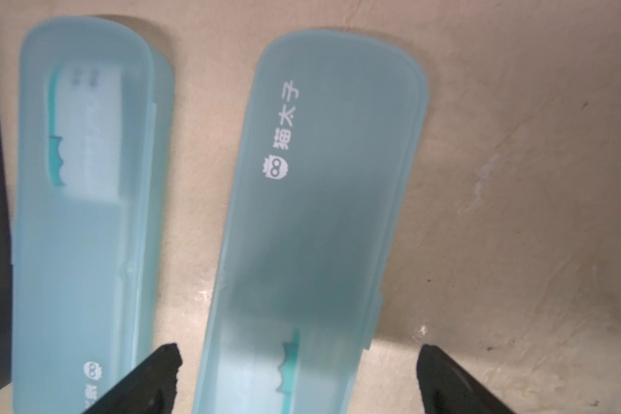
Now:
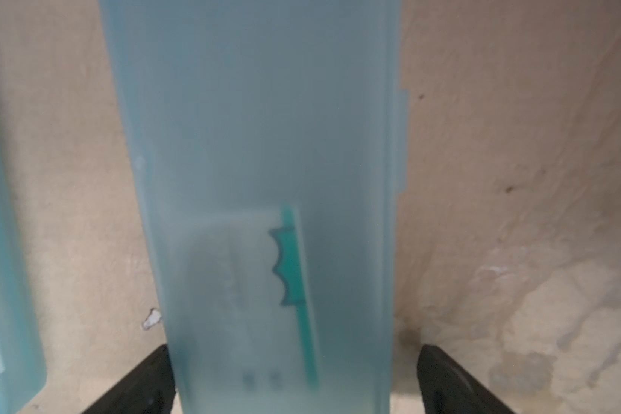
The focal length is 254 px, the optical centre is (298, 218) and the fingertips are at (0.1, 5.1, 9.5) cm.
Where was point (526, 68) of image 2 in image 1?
[499, 275]
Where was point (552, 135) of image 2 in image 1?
[519, 318]
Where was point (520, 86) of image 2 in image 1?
[495, 284]
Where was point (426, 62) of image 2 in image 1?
[433, 261]
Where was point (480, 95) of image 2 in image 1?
[468, 286]
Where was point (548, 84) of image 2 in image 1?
[515, 286]
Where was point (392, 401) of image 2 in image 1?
out of view
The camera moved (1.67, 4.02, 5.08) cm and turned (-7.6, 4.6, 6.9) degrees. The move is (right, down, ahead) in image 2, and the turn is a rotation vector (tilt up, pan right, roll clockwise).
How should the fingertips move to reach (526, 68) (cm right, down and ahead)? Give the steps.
In image 1: (499, 275)
Lens distortion: small, but non-square pixels can throw off triangulation
Depth by eye ≈ 7.7 cm
Right of the camera ≈ 7.0 cm
Down from the camera ≈ -4.3 cm
From the fingertips = (right, down, depth) - fingertips = (7.0, -4.3, 7.7) - (0.1, 5.1, 9.5) = (6.9, -9.4, -1.8) cm
Would closing now pinch that exact spot? no
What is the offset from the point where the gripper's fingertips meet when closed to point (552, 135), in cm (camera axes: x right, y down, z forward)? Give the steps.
In image 1: (519, 318)
Lens distortion: small, but non-square pixels can throw off triangulation
Depth by eye ≈ 8.1 cm
Right of the camera ≈ 8.2 cm
Down from the camera ≈ -2.5 cm
From the fingertips = (right, down, depth) - fingertips = (8.2, -2.5, 8.1) - (0.1, 5.1, 9.5) = (8.1, -7.6, -1.4) cm
Would closing now pinch that exact spot? no
